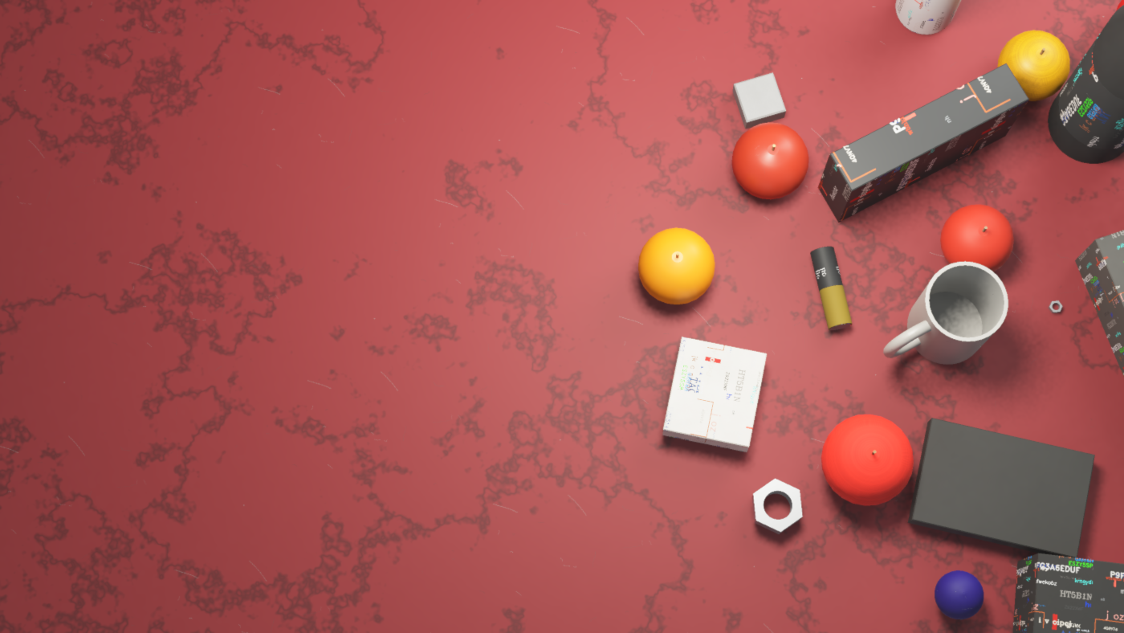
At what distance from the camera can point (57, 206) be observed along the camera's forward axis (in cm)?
152.7

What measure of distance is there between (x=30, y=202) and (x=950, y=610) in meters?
0.88

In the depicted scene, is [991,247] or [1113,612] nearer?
[1113,612]

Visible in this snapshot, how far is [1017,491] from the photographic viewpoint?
4.638ft

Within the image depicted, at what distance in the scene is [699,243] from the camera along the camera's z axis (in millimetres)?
1442

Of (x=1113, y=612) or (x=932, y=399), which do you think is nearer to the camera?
(x=1113, y=612)

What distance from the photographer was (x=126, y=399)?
1485 millimetres

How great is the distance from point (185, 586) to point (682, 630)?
42.2cm

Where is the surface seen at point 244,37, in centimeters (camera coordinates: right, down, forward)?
(-29.0, -25.5, 155.7)

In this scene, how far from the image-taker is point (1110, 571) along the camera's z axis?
1.34 metres

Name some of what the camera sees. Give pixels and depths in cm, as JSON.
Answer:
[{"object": "box", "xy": [1001, 488], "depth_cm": 141.5}, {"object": "battery", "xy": [831, 287], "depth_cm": 146.1}]

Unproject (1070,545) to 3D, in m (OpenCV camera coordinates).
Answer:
(0.419, 0.189, 1.402)

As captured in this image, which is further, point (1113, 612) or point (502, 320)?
point (502, 320)

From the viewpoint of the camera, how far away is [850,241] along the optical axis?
149.1cm

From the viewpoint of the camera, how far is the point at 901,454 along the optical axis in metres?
1.38

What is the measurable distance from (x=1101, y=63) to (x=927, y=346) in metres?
0.27

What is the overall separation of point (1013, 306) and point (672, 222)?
0.30 m

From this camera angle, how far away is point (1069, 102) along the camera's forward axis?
4.711 feet
